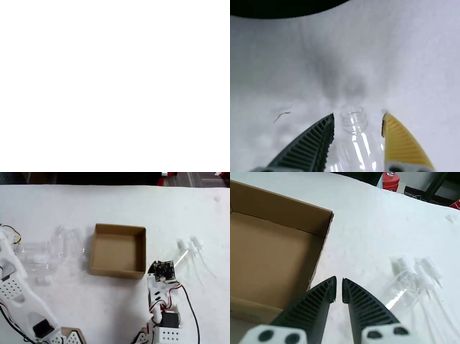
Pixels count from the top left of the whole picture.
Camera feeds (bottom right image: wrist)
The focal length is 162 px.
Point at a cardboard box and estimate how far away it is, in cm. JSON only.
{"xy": [321, 209], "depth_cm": 23.2}
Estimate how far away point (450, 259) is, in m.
0.312
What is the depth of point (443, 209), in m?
0.435
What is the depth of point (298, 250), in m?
0.238
